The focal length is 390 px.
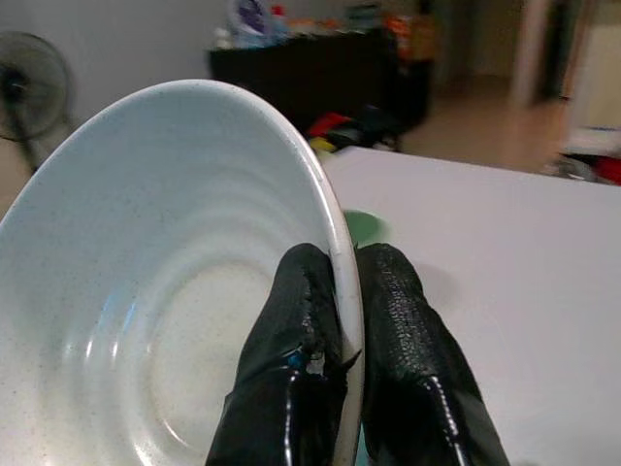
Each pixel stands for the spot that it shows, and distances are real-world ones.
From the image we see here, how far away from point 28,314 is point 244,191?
9.8 cm

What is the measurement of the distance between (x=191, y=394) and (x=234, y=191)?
7.0 cm

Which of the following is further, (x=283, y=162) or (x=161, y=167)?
(x=161, y=167)

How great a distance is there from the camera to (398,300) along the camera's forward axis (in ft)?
0.230

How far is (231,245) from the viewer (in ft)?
0.449

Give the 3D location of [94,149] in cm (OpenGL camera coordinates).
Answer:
(-7.8, 2.8, -14.0)

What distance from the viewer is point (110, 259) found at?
0.153 metres

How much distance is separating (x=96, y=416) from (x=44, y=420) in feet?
0.059

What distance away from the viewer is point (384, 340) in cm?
6.3

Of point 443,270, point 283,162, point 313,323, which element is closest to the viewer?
point 313,323

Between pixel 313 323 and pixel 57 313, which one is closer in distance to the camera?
pixel 313 323

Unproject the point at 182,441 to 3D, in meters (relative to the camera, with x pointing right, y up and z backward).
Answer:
(-0.043, -0.070, -0.129)

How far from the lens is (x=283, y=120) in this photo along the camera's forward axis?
9.2 cm

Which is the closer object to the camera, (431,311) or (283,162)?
(431,311)

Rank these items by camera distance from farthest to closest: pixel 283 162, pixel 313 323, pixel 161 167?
1. pixel 161 167
2. pixel 283 162
3. pixel 313 323

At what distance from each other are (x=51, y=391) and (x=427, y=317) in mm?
146

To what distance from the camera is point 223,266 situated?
13.8cm

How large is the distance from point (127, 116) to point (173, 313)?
0.072 meters

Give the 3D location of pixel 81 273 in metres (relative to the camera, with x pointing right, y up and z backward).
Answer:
(-0.090, -0.017, -0.153)

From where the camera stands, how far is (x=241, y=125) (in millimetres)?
111

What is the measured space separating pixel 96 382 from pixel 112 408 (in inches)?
0.47

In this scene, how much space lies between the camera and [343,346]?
0.066 meters

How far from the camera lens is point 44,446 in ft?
0.450
